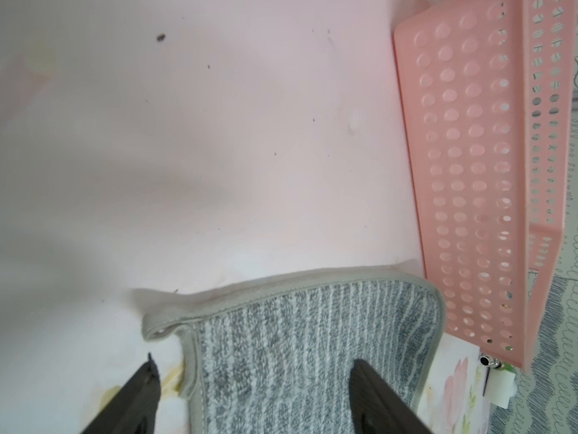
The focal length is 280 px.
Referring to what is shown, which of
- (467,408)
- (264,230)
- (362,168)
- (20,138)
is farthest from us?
(467,408)

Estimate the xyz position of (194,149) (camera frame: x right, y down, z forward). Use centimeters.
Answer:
(-4.6, -3.0, 13.0)

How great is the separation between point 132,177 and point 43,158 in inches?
1.20

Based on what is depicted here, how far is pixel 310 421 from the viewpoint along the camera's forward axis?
0.205 meters

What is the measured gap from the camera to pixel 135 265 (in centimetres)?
11.5

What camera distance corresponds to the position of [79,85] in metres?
0.096

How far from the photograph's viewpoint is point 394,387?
296 millimetres

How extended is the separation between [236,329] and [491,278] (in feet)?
0.845

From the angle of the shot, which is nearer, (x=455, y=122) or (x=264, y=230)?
(x=264, y=230)

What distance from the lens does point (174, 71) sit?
0.396ft

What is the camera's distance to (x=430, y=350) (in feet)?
1.080

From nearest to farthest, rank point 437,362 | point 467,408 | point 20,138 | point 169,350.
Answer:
point 20,138, point 169,350, point 437,362, point 467,408

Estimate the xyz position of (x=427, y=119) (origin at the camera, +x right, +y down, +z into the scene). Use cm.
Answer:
(11.4, -7.7, 25.3)

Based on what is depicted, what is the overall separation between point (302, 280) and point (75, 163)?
0.141m

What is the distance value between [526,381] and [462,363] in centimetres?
32.3

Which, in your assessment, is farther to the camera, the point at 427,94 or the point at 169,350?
the point at 427,94

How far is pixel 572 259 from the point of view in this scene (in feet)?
2.084

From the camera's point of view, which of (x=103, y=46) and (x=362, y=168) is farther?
(x=362, y=168)

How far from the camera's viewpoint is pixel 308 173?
186 mm

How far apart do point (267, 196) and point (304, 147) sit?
0.139 feet

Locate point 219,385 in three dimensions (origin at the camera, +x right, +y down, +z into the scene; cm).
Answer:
(-3.8, 8.6, 14.8)

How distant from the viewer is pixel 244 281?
0.514 feet

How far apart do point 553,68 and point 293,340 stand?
0.438 metres
